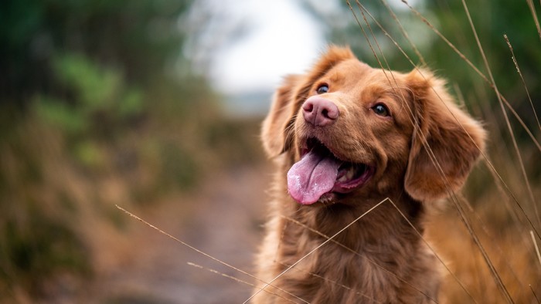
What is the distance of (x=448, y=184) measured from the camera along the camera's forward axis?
241 centimetres

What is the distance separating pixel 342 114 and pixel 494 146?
240 cm

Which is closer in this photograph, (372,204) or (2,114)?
(372,204)

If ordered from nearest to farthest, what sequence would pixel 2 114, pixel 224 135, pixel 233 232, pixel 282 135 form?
pixel 282 135, pixel 2 114, pixel 233 232, pixel 224 135

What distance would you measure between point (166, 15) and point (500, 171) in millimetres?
5908

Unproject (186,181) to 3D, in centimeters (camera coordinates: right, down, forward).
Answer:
(-142, 50, 828)

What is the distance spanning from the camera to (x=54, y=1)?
19.6ft

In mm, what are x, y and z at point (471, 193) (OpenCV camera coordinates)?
(2018, 415, 4910)

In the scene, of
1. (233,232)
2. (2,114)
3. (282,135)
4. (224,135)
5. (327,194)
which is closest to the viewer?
(327,194)

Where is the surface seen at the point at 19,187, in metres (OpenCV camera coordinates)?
(-2.38, 0.33, 4.66)

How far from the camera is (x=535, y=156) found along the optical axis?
4883 mm

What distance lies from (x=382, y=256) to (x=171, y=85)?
7.65 m

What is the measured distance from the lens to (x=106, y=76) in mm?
5801

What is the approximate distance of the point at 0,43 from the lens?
569cm

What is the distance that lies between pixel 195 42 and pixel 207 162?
8.07 feet

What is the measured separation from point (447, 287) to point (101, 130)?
4.98 m

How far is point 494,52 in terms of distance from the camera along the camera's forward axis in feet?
17.8

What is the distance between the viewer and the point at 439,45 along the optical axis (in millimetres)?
5773

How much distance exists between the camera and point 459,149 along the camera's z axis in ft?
8.80

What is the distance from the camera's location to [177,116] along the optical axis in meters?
9.85

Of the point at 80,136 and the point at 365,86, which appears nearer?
the point at 365,86

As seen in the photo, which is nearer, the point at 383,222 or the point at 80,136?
the point at 383,222

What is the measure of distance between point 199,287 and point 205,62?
704cm
